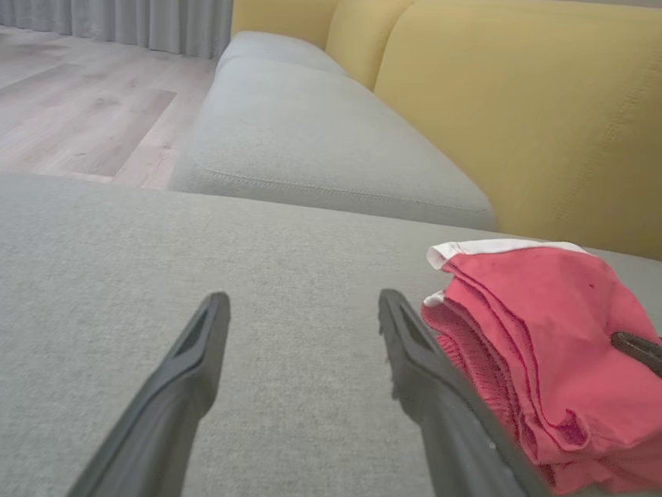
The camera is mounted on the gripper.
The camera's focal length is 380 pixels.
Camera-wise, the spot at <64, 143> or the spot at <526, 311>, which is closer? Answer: The spot at <526, 311>, by the look of it.
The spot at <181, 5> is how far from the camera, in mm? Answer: Depth: 3061 millimeters.
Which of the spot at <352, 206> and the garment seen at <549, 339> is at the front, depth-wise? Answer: Should be the garment seen at <549, 339>.
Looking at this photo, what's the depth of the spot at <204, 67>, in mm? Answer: Roughly 2943 millimeters.
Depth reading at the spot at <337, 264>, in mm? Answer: About 320 millimeters.
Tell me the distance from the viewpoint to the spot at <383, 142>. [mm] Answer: Around 739 millimeters.
